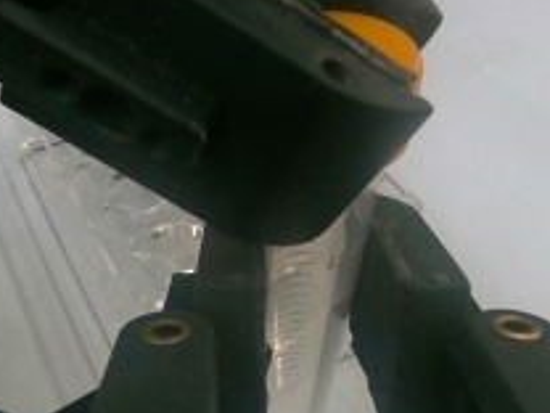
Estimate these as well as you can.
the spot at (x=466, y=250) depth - 23.8 centimetres.
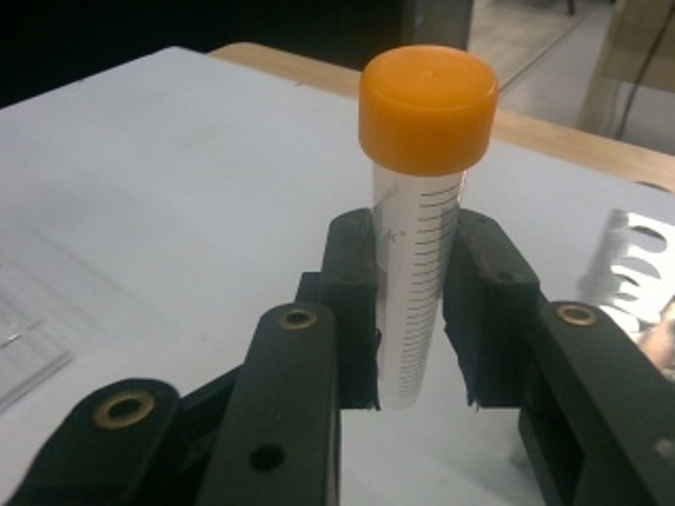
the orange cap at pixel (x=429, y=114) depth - 5.9 centimetres.
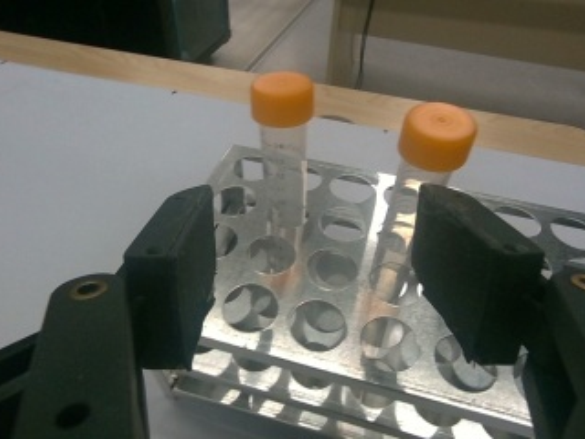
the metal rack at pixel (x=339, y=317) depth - 13.1 centimetres.
